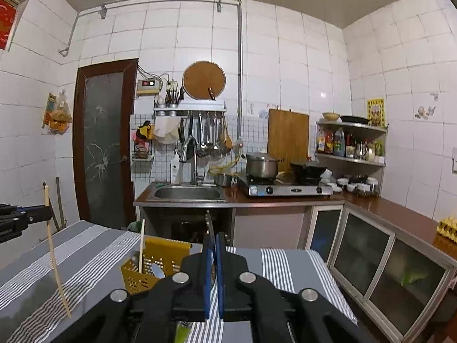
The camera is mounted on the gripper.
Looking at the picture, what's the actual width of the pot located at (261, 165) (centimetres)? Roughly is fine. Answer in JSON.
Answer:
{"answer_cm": 23}
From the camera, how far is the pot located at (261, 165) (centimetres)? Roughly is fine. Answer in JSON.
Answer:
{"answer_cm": 138}
